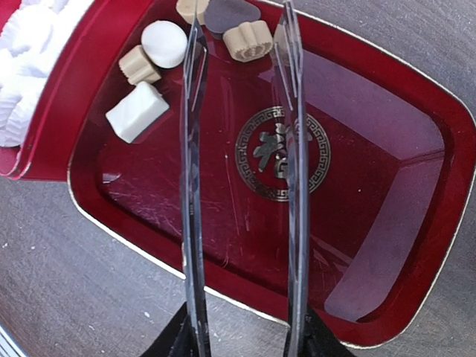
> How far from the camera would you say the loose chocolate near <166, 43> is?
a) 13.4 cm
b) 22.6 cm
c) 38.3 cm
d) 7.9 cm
a)
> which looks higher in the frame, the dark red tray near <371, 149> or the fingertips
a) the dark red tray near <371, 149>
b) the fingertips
a)
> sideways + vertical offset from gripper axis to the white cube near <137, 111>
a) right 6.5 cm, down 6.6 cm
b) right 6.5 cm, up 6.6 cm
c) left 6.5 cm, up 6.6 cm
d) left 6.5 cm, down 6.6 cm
c)
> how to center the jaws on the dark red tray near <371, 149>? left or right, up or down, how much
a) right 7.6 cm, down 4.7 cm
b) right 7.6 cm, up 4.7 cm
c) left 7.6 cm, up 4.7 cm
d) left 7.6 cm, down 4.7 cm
b)
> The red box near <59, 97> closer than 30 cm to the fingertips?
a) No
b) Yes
b)
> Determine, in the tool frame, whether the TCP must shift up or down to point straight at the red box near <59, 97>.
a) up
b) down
a)
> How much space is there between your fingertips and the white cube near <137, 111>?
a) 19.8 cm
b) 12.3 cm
b)
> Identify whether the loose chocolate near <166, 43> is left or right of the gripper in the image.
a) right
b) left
b)
